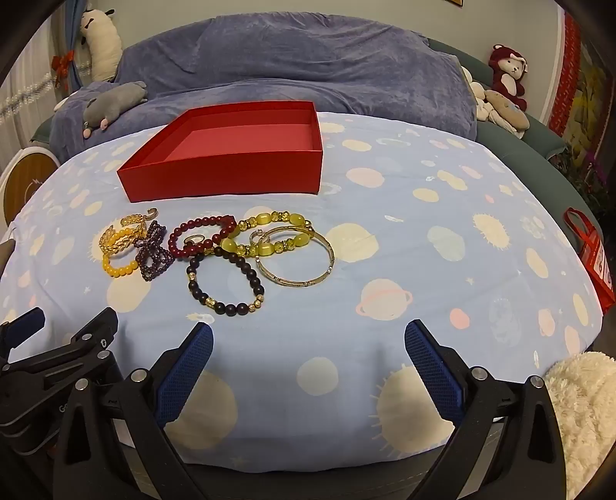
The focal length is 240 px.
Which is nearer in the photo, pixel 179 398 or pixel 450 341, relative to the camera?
pixel 179 398

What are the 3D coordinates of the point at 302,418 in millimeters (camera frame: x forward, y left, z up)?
(113, 4, -90)

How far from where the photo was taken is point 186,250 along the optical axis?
17.8 centimetres

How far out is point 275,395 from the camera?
12.1cm

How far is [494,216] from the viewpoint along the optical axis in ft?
0.84

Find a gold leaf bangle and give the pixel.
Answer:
(116, 240)

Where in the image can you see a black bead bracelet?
[227,285]

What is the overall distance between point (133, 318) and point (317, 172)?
0.21 meters

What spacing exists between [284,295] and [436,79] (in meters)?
1.42

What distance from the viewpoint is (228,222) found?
200 millimetres

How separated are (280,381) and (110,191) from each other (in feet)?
1.16

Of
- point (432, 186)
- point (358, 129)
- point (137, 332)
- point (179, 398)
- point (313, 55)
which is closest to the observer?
point (179, 398)

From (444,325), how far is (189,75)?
156.9cm

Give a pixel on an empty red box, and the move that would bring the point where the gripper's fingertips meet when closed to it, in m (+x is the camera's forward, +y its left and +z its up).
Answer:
(227, 181), offset (0.099, 0.086, 0.117)

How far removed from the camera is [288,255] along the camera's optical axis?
0.631ft

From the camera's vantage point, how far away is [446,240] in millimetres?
213

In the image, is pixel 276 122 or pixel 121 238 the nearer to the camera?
pixel 121 238

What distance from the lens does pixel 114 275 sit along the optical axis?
165mm

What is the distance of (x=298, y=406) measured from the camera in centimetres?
11.8

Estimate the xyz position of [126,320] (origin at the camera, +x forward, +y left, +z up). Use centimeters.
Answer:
(14.1, 14.3, -4.8)

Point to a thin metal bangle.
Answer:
[297,262]

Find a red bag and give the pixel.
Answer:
(589, 254)

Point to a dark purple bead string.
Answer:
(154, 254)
